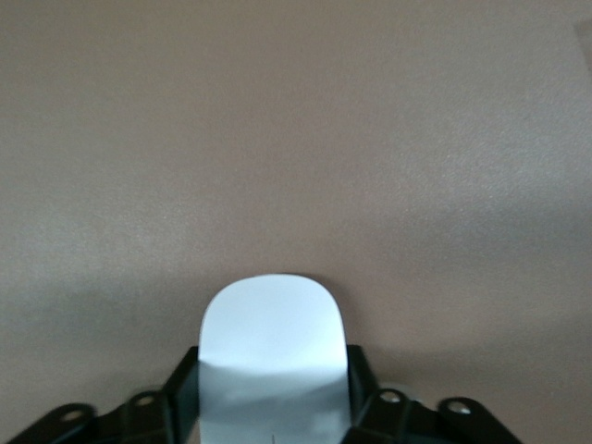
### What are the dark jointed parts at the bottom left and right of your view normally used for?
They are normally used for gripping and holding objects.

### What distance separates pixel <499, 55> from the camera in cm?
14 cm.

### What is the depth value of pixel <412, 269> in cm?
14 cm.

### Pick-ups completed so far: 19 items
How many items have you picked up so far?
I have picked up 19 items so far.

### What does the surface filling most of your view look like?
It is a plain, smooth, brownish-beige surface with a soft sheen.

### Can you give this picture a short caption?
White rounded object between black gripper fingers

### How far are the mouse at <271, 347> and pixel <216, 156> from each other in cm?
8 cm.

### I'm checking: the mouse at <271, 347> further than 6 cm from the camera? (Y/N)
Y.

